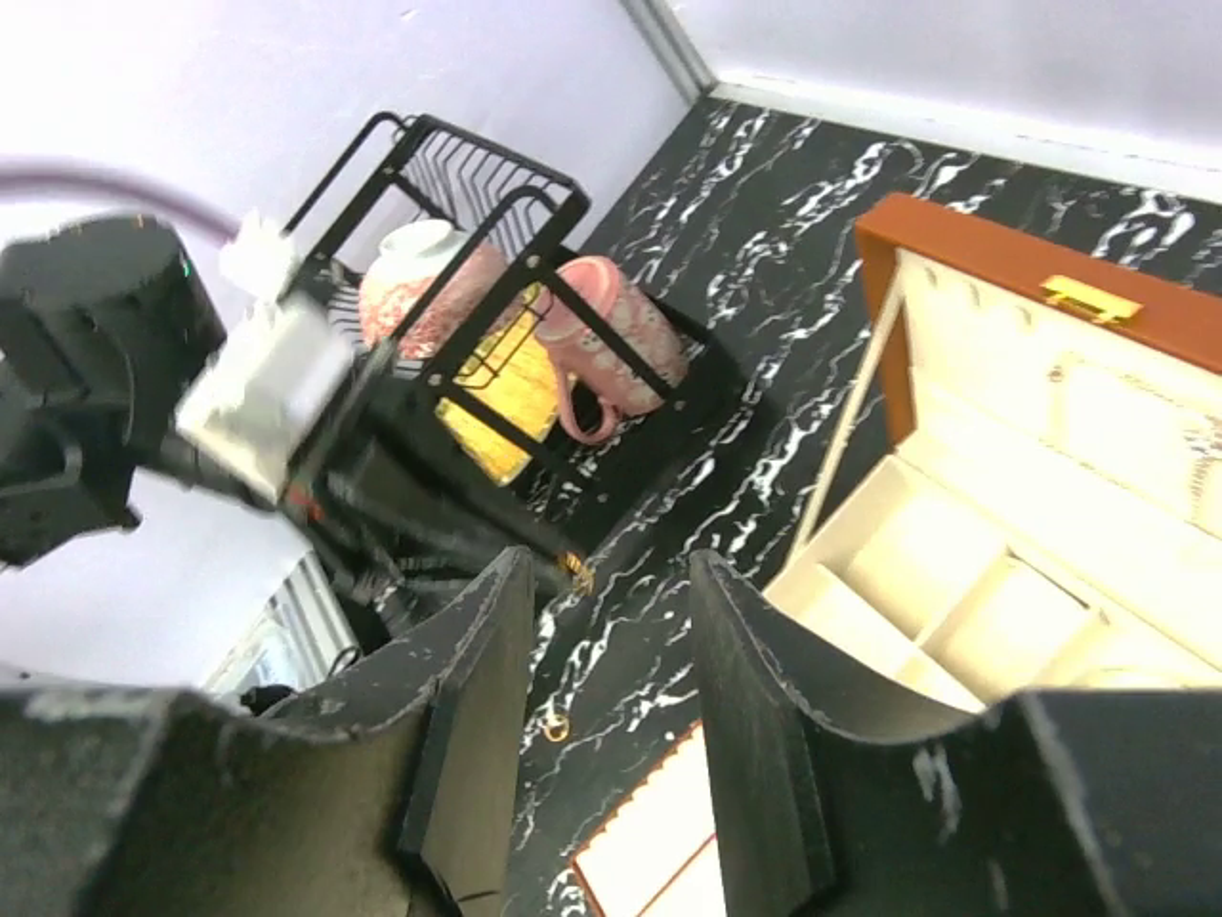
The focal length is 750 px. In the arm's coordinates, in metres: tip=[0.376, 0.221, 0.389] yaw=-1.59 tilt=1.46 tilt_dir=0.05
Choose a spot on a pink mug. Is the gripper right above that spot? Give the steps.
Pink mug: at (579, 354)
Where the gripper would land: (974, 804)
Gap right in the image ≈ -0.188 m
Gap up in the image ≈ 0.322 m
Image right, in the arm's axes = (cos(yaw), sin(yaw)) = (cos(-1.59), sin(-1.59)) = (-0.019, -1.000)
Image up, in the arm's axes = (-sin(yaw), cos(yaw)) = (1.000, -0.019)
Move = gap right * image right + gap up * image up = -0.188 * (-0.019, -1.000) + 0.322 * (1.000, -0.019) = (0.326, 0.182) m
New position = tip + move = (0.376, 0.221) + (0.326, 0.182) = (0.702, 0.403) m
Distance to move = sqrt(0.326^2 + 0.182^2) = 0.373 m
Lined up (within 0.02 m)? 0.373 >= 0.02, so no
